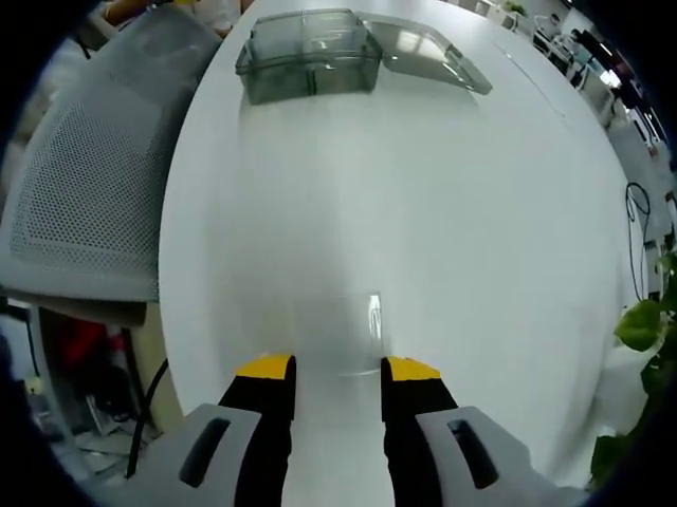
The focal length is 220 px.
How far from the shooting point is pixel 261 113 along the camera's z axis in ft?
0.50

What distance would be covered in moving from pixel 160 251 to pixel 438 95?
0.28m

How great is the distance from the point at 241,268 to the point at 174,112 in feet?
0.74

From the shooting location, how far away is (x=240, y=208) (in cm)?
13.6

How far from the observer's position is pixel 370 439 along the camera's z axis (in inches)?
4.27

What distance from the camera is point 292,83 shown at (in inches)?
5.32

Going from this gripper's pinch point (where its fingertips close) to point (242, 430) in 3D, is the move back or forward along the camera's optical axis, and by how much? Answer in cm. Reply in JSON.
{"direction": "back", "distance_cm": 7.7}

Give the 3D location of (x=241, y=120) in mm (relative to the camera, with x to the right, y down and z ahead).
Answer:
(-83, -118, 152)

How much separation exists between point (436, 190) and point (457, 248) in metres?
0.04

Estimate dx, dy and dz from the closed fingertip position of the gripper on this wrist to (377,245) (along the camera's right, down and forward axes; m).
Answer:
(0.019, -0.069, 0.007)

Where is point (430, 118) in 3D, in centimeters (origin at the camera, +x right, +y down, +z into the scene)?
(7.8, -12.0, 15.4)

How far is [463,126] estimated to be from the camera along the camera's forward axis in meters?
0.15

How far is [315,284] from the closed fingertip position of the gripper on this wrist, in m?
0.05

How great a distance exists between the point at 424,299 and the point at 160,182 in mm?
233

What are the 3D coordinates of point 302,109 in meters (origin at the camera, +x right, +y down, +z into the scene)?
(-0.031, -0.123, 0.153)

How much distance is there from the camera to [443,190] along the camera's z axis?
0.459 feet

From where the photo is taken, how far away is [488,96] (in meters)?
0.17

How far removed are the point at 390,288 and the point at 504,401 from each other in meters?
0.14

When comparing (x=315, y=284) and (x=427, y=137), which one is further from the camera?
(x=427, y=137)

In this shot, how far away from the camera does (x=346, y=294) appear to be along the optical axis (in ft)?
0.42

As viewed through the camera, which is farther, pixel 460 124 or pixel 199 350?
pixel 460 124

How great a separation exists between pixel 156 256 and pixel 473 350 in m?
0.24

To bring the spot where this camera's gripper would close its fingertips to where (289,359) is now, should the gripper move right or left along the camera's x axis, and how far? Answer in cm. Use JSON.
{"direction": "left", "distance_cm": 2.9}

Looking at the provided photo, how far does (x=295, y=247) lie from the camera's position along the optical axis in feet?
0.43
